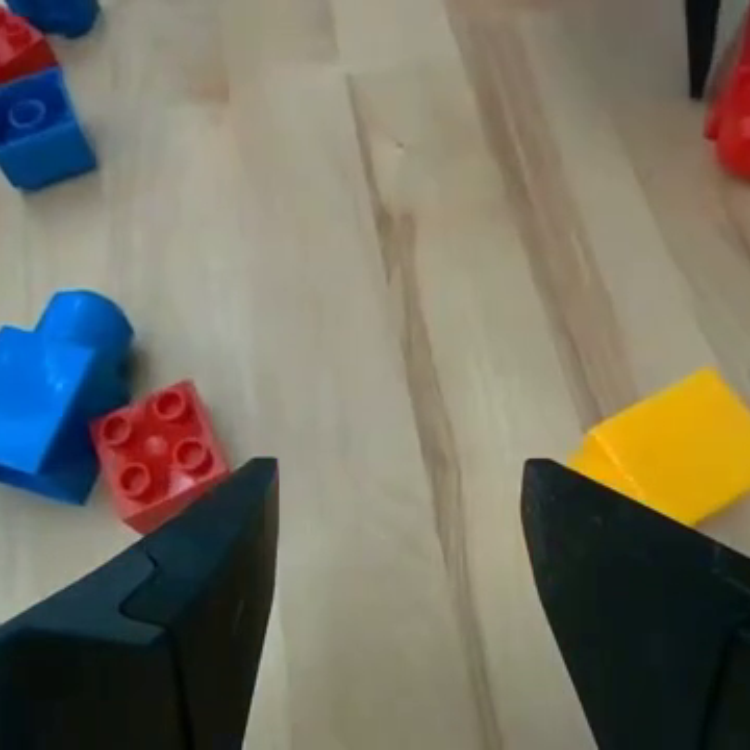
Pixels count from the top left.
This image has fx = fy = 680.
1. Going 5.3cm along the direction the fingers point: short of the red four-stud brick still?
yes
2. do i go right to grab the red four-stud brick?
no
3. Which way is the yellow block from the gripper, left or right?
right
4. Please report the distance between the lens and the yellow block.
16.6cm
